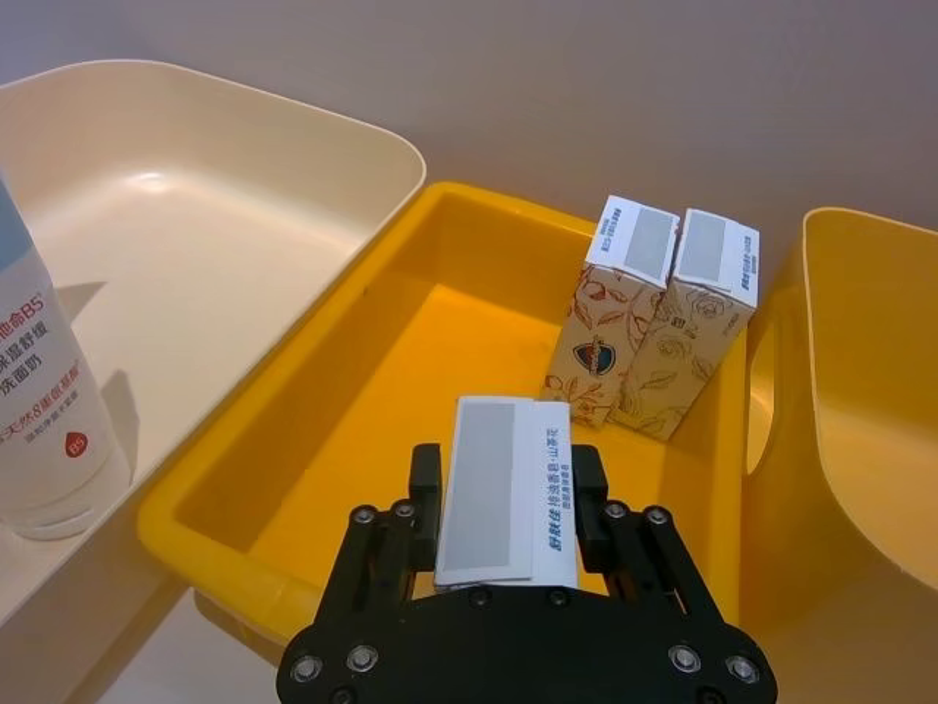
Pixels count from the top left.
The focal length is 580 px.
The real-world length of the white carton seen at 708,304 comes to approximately eleven centimetres.
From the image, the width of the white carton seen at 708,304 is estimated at three centimetres.
